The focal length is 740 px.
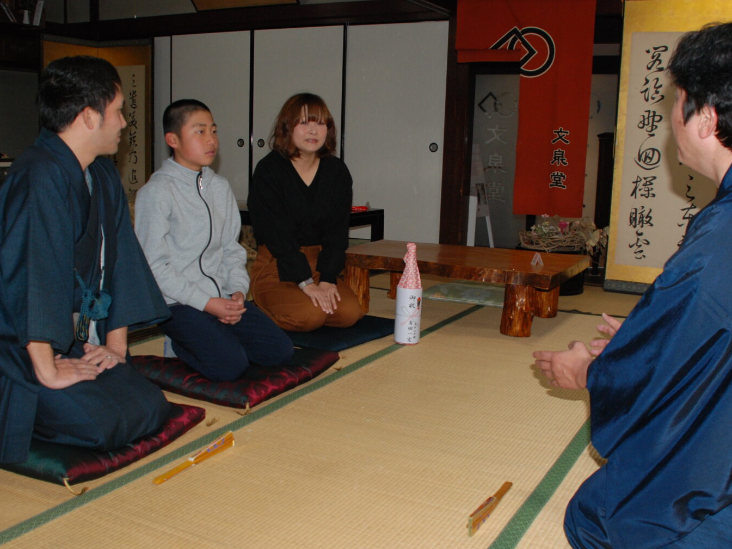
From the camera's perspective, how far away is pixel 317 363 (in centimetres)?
302

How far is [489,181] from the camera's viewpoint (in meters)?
7.88

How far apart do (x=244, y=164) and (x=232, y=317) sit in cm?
450

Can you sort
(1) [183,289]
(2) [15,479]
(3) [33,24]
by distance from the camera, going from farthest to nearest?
(3) [33,24] → (1) [183,289] → (2) [15,479]

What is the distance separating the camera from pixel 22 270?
1964 millimetres

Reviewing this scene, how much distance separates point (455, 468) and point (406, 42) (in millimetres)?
4705

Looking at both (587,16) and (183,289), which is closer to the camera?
(183,289)

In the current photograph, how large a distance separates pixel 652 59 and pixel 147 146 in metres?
4.85

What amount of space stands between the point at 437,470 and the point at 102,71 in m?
1.49

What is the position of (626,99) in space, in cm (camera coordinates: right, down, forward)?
(180, -120, 515)

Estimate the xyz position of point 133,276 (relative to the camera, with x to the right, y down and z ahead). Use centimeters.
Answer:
(-73, 1, 234)

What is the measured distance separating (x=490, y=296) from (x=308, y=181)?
5.47ft

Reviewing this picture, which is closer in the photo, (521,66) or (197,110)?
(197,110)

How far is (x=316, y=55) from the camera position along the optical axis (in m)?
6.60

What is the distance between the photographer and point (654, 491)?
1451 mm

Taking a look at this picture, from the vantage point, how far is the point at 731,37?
4.68 ft

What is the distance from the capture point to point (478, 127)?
7.82 m

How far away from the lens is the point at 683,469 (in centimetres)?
140

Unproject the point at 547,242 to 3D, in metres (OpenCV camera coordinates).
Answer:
(1.20, -0.21, 4.93)

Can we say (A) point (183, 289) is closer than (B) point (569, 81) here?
Yes

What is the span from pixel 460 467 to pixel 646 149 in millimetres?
3666

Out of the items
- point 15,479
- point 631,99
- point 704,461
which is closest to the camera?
point 704,461

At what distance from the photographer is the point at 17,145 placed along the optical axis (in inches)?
358
